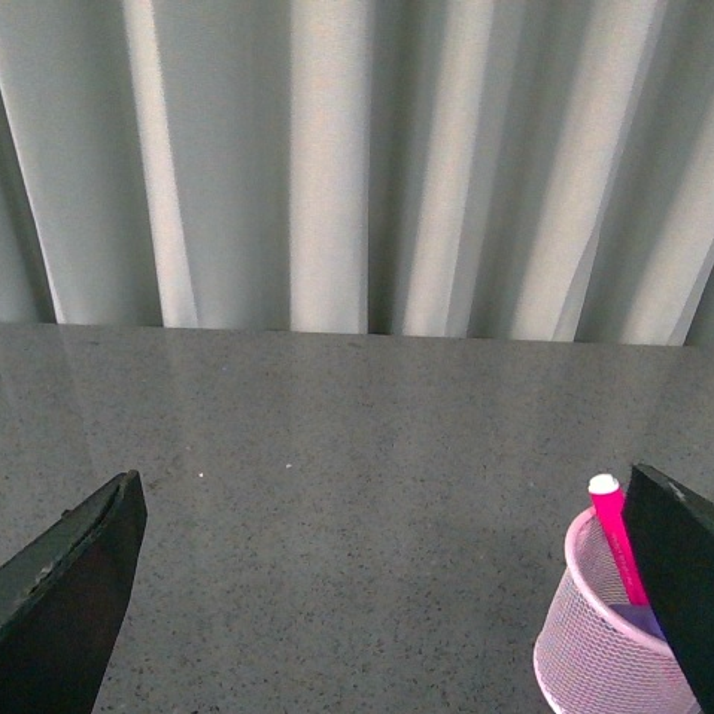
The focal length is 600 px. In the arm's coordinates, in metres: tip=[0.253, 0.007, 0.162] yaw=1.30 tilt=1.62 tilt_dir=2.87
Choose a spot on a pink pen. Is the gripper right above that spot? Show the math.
Pink pen: pixel (608, 500)
Spot straight below the gripper: below the picture
Gap right in the picture: about 0.126 m
Gap up in the picture: about 0.130 m
Picture right, in the arm's axes = (cos(yaw), sin(yaw)) = (cos(1.30), sin(1.30)) = (0.267, 0.964)
Picture up, in the arm's axes = (-sin(yaw), cos(yaw)) = (-0.964, 0.267)
Move = gap right * picture right + gap up * picture up = 0.126 * (0.267, 0.964) + 0.130 * (-0.964, 0.267) = (-0.092, 0.156) m
Target = tip + move = (0.253, 0.007) + (-0.092, 0.156) = (0.161, 0.163) m
Distance to move = sqrt((-0.092)^2 + 0.156^2) = 0.181 m
Lined up (within 0.02 m)? 0.181 >= 0.02, so no
